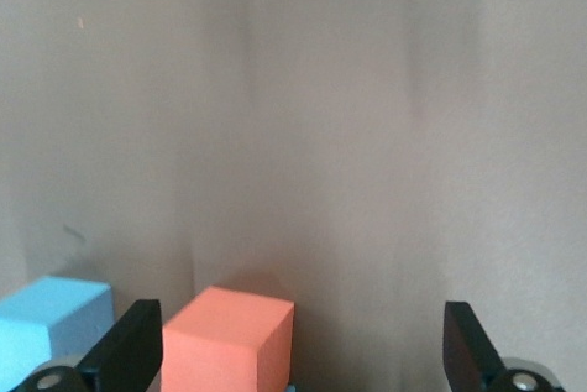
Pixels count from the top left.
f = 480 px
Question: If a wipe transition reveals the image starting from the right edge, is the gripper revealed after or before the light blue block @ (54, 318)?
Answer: Before.

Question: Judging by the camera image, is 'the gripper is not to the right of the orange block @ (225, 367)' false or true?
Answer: False.

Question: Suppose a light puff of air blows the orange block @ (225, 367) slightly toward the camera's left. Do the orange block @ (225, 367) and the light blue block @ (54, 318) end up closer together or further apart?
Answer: Closer together.

